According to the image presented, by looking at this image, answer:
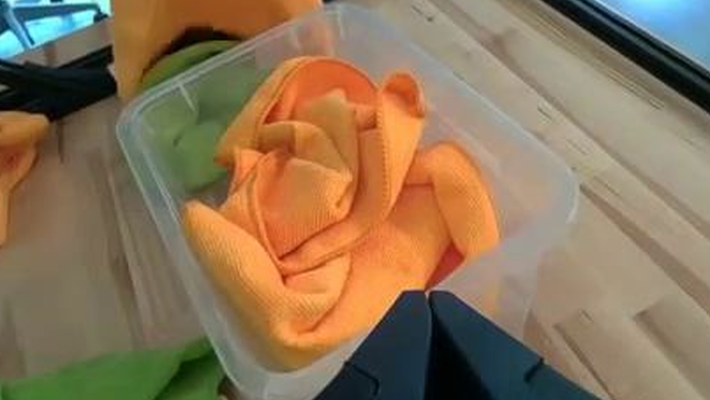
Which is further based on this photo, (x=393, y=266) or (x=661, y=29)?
(x=661, y=29)

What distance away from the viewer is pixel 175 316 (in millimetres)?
455

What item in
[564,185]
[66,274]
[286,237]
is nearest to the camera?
[564,185]

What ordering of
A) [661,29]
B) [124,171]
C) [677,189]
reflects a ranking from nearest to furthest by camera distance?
1. [677,189]
2. [124,171]
3. [661,29]

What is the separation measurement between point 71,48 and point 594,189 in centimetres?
66.6

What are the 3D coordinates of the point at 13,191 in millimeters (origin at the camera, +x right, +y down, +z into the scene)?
(-348, -9, 595)

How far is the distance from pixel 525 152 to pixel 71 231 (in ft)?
1.421

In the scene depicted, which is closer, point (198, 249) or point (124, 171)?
point (198, 249)

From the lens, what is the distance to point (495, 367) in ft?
0.236

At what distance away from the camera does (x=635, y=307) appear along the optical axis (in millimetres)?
380

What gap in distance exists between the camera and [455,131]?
336 mm

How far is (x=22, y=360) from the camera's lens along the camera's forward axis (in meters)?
0.457

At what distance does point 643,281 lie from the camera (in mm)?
391

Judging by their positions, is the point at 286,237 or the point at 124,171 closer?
the point at 286,237

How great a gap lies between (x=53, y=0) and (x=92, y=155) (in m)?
2.620

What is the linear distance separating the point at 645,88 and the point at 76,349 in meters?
0.533

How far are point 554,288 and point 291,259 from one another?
7.95 inches

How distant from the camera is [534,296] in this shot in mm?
401

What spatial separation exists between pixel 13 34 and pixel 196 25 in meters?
2.567

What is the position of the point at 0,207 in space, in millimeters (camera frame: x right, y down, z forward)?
(-330, 7, 544)

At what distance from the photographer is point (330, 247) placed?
308 millimetres

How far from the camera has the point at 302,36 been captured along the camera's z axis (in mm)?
410

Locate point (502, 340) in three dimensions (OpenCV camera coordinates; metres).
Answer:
(0.021, 0.020, 0.080)
